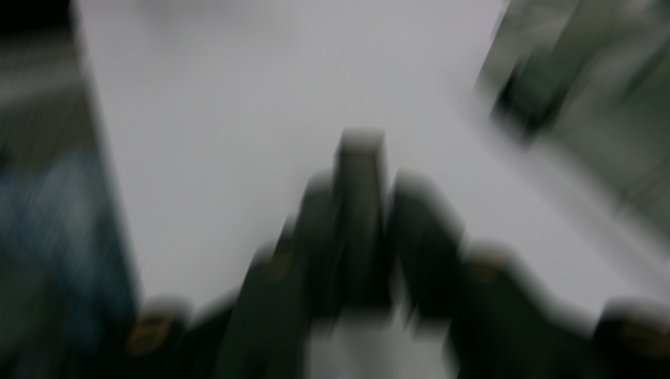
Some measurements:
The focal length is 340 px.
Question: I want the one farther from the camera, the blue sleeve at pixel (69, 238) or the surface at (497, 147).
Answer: the blue sleeve at pixel (69, 238)

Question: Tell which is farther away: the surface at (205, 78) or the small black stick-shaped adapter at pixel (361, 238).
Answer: the surface at (205, 78)

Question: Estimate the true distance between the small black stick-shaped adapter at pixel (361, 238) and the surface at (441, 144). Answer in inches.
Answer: approx. 3.7 inches

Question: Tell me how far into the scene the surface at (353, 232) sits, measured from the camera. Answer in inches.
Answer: approx. 3.6 inches

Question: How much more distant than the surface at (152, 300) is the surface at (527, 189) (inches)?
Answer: approx. 1.5 inches

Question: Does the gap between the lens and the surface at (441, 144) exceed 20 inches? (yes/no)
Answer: no

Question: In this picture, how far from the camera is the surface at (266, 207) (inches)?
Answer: approx. 5.5 inches

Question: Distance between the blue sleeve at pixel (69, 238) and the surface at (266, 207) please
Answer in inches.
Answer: approx. 6.4 inches

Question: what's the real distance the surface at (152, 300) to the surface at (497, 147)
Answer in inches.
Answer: approx. 6.4 inches

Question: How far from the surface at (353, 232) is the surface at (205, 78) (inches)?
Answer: approx. 5.4 inches

